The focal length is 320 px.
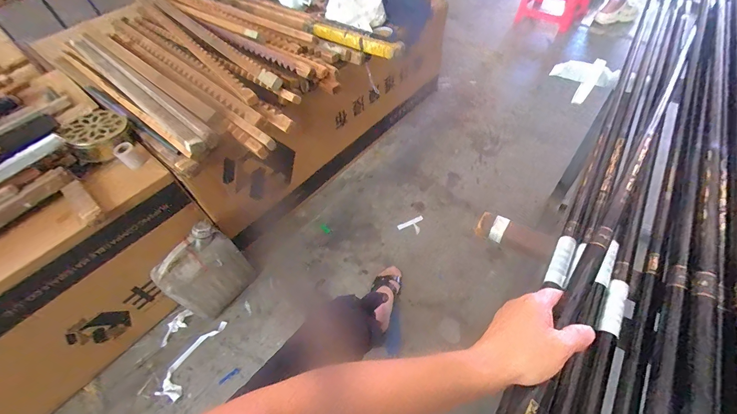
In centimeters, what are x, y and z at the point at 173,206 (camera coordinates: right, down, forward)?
(-49.5, -0.2, 81.5)

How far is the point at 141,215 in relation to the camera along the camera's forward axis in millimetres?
779

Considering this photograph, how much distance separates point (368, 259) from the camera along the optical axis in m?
1.090

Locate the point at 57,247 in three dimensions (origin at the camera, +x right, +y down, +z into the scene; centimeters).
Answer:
(-66.5, 8.7, 68.5)

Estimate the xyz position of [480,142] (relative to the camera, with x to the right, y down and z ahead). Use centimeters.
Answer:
(48.5, -27.9, 138.3)

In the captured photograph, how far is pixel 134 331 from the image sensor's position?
924 millimetres

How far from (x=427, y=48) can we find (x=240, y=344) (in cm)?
123.3

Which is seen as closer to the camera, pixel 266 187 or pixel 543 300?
pixel 543 300

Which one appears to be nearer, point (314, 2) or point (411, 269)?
point (411, 269)

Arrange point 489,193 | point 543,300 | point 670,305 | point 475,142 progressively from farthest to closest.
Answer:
1. point 475,142
2. point 489,193
3. point 670,305
4. point 543,300

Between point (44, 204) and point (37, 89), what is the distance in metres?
0.624

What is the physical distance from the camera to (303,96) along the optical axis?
0.936 m

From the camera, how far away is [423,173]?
1.293 m

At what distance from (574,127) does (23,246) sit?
1.797 meters

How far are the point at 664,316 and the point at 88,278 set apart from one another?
1.060 m

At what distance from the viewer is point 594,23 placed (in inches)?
73.74

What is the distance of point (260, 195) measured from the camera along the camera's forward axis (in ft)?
3.460

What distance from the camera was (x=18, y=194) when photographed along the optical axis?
680mm

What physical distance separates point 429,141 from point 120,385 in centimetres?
133.9

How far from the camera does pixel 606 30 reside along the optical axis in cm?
185.0

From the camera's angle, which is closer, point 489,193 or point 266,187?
point 266,187

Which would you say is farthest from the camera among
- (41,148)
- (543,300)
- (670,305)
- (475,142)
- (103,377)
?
(475,142)

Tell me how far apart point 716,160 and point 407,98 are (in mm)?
1063
